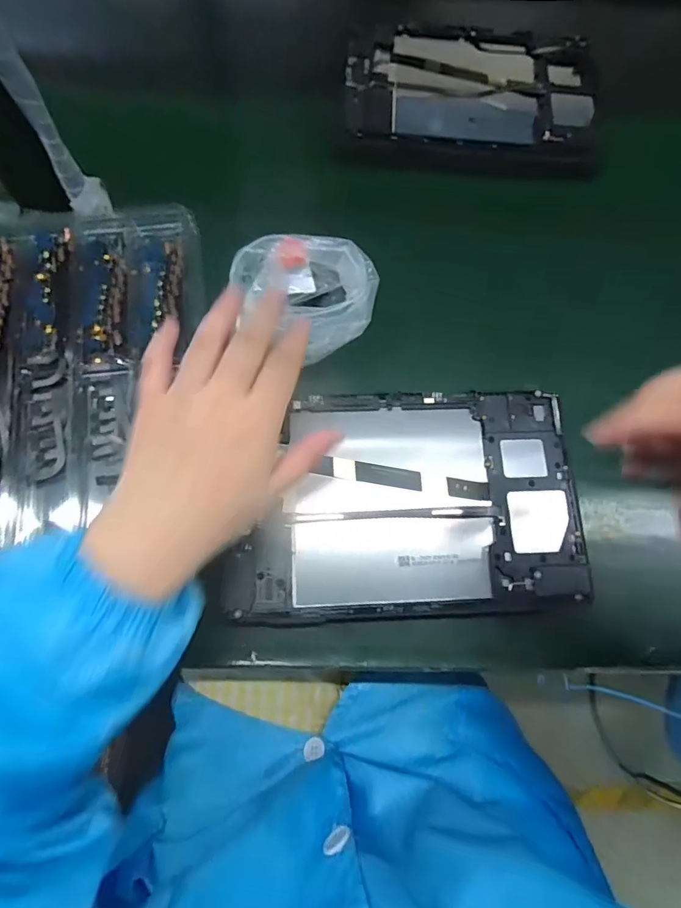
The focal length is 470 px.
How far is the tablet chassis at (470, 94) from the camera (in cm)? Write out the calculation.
Edge pixels: (345, 77), (594, 96)
Real span ≈ 23.5 cm
Apparent span = √((594 − 345)² + (96 − 77)²) = 250 px
Distance from the camera = focal length × real span ÷ apparent span = 470 × 23.5 ÷ 250 = 44.2 cm
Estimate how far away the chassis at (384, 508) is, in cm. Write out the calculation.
Edge pixels: (223, 570), (587, 551)
Real span ≈ 25.1 cm
Apparent span = √((587 − 223)² + (570 − 551)²) = 364 px
Distance from the camera = focal length × real span ÷ apparent span = 470 × 25.1 ÷ 364 = 32.4 cm
